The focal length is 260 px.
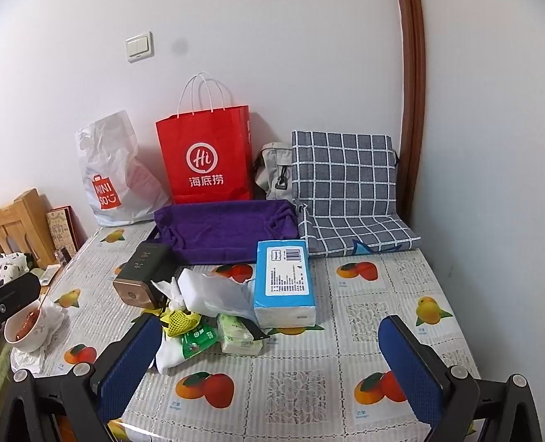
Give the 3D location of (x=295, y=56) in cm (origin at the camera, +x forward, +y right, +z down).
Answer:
(61.0, 6.4, -46.7)

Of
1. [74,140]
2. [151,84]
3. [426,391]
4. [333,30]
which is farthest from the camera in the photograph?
[74,140]

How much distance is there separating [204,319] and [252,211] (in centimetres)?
36.0

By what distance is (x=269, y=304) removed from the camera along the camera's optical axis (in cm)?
34.6

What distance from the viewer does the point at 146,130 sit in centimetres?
70.1

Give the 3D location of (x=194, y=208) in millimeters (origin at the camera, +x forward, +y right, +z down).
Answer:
(668, -211, -37)

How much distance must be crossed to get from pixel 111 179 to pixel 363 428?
0.732 meters

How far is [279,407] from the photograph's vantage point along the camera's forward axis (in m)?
0.260

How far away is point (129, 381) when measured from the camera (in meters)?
0.066

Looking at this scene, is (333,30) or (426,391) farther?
(333,30)

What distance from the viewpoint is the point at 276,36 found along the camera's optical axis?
1.897 feet

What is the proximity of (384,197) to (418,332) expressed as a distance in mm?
364

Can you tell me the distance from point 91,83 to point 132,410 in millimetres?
912

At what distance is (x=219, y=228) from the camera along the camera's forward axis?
62.0 centimetres

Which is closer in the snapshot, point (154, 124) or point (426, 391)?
point (426, 391)

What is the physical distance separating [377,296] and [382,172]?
0.333 metres

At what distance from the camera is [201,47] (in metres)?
0.585

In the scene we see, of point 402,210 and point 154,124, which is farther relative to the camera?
point 402,210

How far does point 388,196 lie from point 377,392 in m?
0.473

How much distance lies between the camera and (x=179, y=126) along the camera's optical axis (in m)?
0.591

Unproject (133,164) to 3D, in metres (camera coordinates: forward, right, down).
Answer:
(0.594, -0.367, -0.156)

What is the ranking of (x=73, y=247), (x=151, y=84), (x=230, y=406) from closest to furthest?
(x=230, y=406), (x=151, y=84), (x=73, y=247)

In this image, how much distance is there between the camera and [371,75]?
0.627 m
